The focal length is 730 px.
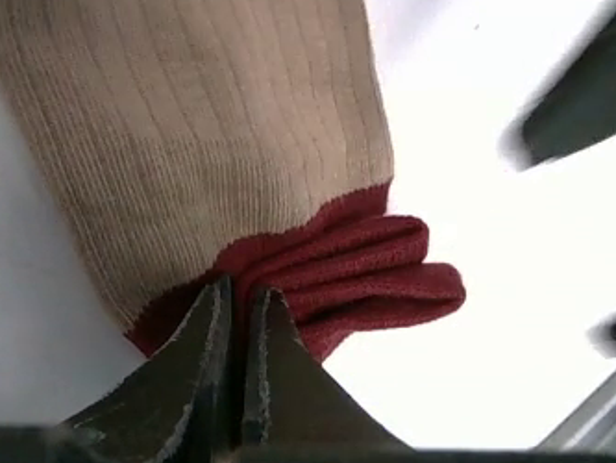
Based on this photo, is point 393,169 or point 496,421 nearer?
point 393,169

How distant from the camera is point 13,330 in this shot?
4.98 inches

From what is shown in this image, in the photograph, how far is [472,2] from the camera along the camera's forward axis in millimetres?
191

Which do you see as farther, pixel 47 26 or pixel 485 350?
pixel 485 350

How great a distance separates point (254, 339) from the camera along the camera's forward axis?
0.111m

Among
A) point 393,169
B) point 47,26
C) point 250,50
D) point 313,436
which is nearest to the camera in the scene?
point 313,436

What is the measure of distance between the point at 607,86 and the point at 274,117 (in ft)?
0.206

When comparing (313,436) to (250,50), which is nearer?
(313,436)

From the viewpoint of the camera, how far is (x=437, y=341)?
22.3 centimetres

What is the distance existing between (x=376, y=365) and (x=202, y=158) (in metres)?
0.093

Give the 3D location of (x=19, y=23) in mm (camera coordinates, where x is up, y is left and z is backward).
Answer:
(33, 45, -110)

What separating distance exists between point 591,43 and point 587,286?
0.198 m

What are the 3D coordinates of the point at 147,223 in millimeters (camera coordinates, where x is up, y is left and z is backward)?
(2, 30, -133)

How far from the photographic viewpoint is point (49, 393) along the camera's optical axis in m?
0.135

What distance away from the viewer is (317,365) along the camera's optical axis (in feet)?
0.329

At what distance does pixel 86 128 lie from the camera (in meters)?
0.122

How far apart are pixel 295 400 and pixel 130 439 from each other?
0.022 meters

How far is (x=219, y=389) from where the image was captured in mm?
94

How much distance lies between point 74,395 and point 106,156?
0.157 feet

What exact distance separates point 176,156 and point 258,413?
0.211 ft

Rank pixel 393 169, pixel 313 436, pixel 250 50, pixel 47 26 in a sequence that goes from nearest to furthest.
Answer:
pixel 313 436 → pixel 47 26 → pixel 250 50 → pixel 393 169

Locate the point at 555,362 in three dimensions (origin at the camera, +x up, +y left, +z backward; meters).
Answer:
(-0.051, -0.096, -0.286)

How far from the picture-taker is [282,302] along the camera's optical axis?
13.2 centimetres
